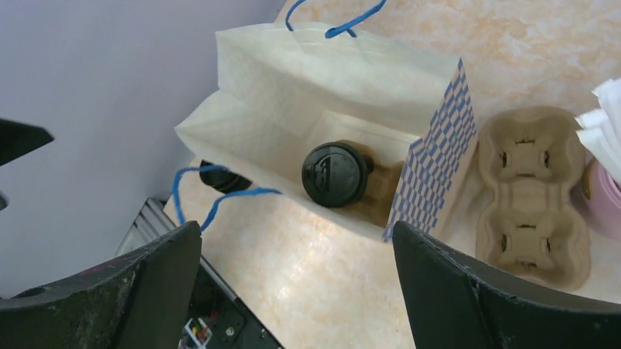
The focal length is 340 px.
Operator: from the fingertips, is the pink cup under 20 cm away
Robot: No.
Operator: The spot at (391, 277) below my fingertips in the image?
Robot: Yes.
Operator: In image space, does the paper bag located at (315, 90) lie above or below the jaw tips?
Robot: Above.
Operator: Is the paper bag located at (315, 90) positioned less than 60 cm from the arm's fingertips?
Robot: Yes.
